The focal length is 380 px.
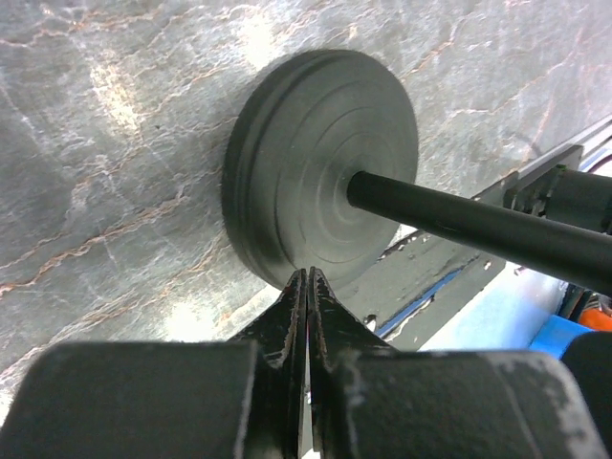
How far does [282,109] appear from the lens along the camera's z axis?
0.14 metres

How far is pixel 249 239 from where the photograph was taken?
0.14 metres

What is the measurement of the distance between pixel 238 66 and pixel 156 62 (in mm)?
29

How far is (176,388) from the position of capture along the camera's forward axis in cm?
3.2

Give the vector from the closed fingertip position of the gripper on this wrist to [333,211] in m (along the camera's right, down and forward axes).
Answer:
(0.011, -0.027, 0.015)

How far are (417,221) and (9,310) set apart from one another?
13.4cm

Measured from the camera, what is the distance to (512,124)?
30.9cm

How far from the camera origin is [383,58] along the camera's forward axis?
180mm

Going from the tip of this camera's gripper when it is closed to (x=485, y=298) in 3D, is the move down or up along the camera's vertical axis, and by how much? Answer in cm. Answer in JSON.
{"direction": "down", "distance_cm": 5.3}

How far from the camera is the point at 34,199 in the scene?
0.339 feet

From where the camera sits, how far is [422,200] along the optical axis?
13.8cm

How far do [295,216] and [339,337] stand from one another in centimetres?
7.6

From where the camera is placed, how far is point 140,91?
0.11 meters

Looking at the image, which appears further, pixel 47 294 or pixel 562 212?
pixel 562 212

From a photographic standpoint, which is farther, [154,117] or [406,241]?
[406,241]

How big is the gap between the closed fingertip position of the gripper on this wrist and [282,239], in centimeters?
1.8

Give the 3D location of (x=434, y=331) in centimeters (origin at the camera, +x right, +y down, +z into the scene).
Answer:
(10.8, 8.8, 32.6)

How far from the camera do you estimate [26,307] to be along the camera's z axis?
0.11 meters

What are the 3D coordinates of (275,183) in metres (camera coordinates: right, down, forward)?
(-0.013, -0.018, 0.140)

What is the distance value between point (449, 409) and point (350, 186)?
0.449ft

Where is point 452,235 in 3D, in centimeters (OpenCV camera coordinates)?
(4.9, 0.2, 13.0)

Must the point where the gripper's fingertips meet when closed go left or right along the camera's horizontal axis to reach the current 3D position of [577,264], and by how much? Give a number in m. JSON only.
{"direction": "right", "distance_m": 0.076}

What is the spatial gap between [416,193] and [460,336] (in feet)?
0.95

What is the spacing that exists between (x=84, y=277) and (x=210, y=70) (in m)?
0.08

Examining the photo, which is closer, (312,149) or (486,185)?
(312,149)

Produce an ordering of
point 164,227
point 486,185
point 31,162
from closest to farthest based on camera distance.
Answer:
point 31,162 < point 164,227 < point 486,185

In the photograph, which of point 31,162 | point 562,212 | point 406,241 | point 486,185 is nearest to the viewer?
point 31,162
